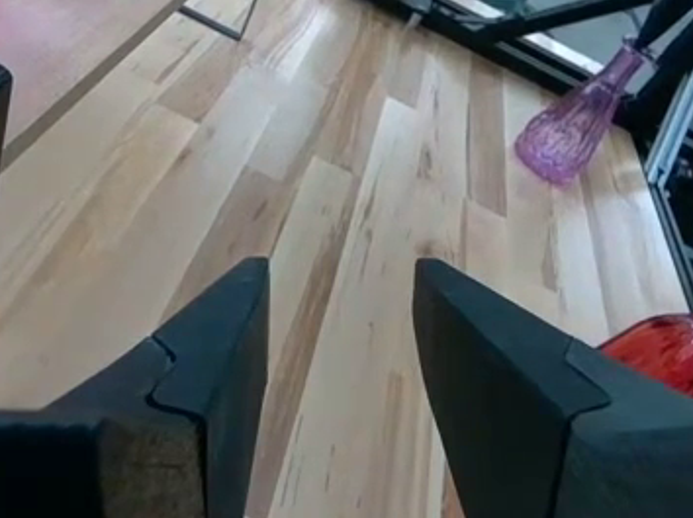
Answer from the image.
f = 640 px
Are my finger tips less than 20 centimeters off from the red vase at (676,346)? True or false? False
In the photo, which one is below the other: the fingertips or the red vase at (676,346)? The red vase at (676,346)
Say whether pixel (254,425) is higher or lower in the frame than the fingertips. Lower
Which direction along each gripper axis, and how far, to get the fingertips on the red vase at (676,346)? 23.0 centimeters right, 17.9 centimeters down, 23.9 centimeters forward
